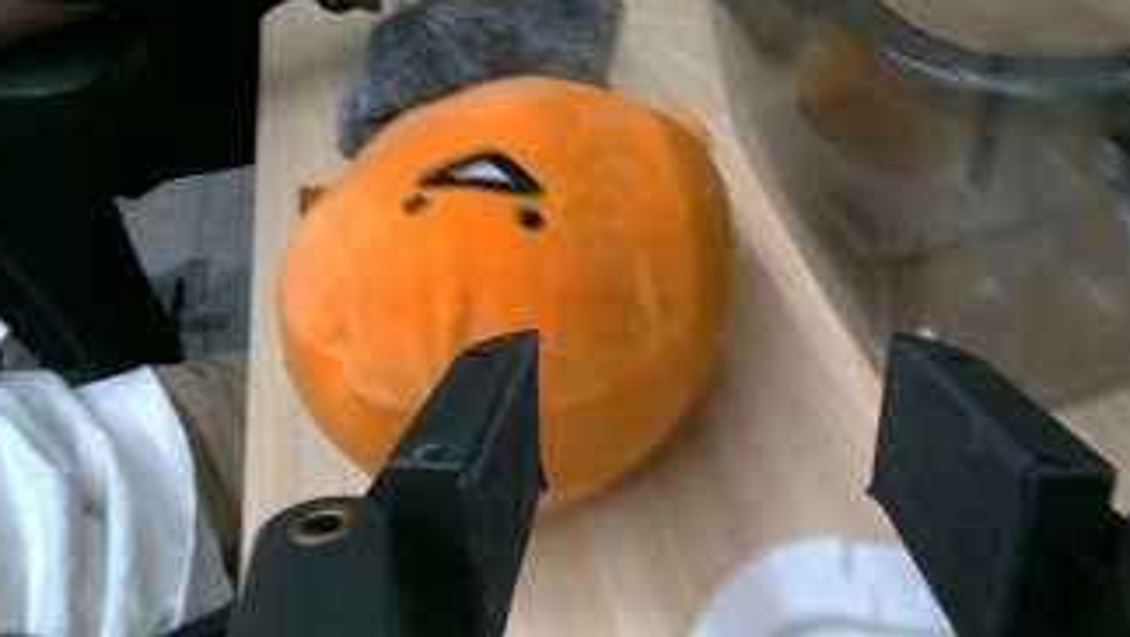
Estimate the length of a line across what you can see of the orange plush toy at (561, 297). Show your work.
Physical size ~ 11.2 cm
Opposite edges: (296, 239), (723, 333)
Apparent size = sqrt((723 - 296)**2 + (333 - 239)**2) = 437 px
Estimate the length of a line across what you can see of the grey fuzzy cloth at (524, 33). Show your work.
Physical size ~ 14.7 cm
Opposite edges: (357, 80), (617, 8)
Apparent size = sqrt((617 - 357)**2 + (80 - 8)**2) = 270 px
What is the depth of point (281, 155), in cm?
40.4
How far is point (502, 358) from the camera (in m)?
0.094
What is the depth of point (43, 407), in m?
0.377
